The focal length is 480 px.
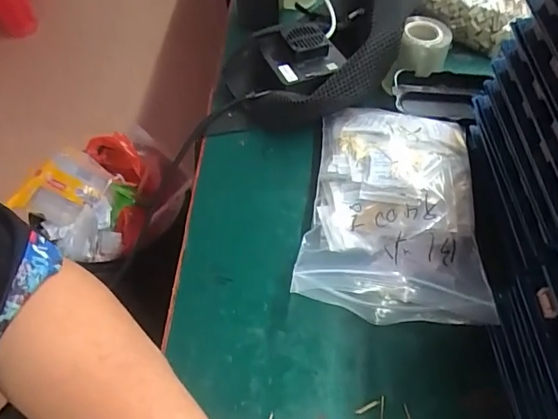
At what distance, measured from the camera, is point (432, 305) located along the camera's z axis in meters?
0.337

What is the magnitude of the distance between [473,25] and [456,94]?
0.315 ft

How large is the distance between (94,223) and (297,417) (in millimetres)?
744

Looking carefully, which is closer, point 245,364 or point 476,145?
point 245,364

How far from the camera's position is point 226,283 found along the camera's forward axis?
0.378 m

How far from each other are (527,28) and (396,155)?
128 millimetres

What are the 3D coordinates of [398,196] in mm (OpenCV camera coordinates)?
(93, -10, 374)

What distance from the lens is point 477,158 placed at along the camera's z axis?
461 millimetres

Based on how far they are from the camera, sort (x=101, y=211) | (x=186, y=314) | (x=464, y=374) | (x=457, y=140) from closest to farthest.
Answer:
(x=464, y=374)
(x=186, y=314)
(x=457, y=140)
(x=101, y=211)

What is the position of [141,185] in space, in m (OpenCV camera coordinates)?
(-0.282, -0.049, 0.982)

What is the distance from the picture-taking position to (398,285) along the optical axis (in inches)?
12.87

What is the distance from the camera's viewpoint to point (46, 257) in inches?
13.55

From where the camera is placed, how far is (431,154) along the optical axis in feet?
1.327

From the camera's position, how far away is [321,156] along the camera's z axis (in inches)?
17.35

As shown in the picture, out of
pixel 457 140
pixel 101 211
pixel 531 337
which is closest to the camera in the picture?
pixel 531 337

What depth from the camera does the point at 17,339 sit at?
31.0 centimetres

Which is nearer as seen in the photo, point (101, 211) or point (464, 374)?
point (464, 374)

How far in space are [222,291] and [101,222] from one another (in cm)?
64.3

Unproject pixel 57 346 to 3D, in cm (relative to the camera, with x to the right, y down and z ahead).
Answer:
(-14.2, 8.7, 30.5)

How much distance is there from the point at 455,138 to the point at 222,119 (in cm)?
23.4

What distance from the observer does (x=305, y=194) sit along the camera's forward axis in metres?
0.434

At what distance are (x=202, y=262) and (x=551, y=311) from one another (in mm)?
249

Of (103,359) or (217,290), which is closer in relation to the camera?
(103,359)
